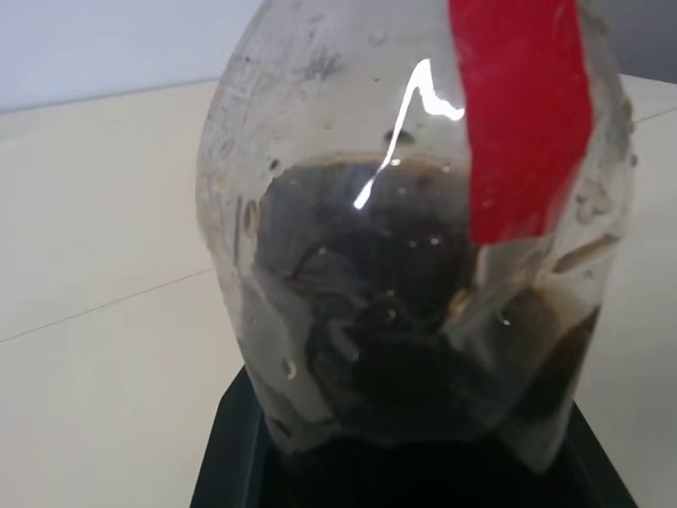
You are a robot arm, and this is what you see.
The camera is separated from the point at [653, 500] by 126mm.
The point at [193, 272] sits 217mm from the camera.
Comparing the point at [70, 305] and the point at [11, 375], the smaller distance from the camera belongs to the point at [11, 375].
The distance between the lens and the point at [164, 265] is 224mm.
